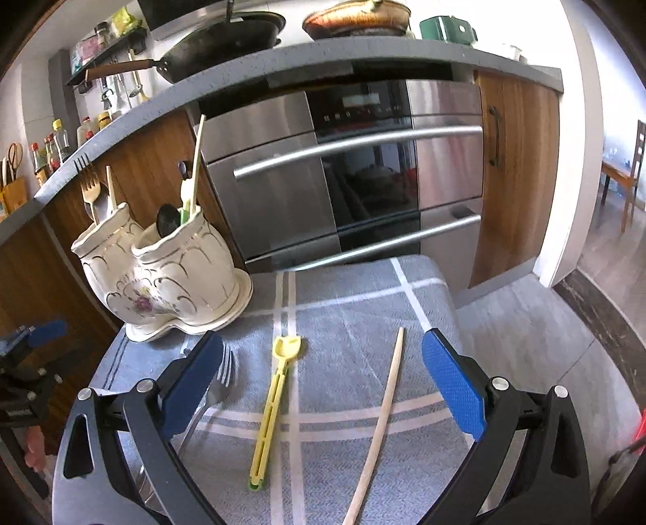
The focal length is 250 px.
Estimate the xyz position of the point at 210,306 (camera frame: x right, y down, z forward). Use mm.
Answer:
(-103, 39, 216)

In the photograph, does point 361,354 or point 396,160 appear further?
point 396,160

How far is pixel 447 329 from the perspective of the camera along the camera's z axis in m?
0.19

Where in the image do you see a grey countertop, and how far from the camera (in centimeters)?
[283, 69], 29.5 centimeters

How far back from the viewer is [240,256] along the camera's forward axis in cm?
50.4

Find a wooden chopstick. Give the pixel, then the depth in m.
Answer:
(384, 412), 0.148 m

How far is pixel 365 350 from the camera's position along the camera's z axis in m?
0.19

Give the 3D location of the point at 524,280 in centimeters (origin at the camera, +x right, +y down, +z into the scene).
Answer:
(85.2, 6.5, 77.6)

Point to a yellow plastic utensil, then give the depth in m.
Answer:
(273, 404), 0.165 m

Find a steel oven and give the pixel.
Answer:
(355, 174)

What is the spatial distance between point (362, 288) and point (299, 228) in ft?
0.89

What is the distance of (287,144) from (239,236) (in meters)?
0.20

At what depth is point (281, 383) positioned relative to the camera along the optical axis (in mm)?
179

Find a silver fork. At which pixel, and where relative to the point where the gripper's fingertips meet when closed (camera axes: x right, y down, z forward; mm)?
(216, 388), offset (-90, 70, 54)

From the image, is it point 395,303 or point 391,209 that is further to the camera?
point 391,209

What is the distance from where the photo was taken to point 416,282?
240 millimetres

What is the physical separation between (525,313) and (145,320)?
1.05 m

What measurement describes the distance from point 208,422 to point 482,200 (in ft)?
2.29

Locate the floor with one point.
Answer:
(545,343)

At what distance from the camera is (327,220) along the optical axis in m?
0.49

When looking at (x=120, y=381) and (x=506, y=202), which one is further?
(x=506, y=202)

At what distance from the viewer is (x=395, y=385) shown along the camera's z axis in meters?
0.16

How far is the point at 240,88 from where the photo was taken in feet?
1.29
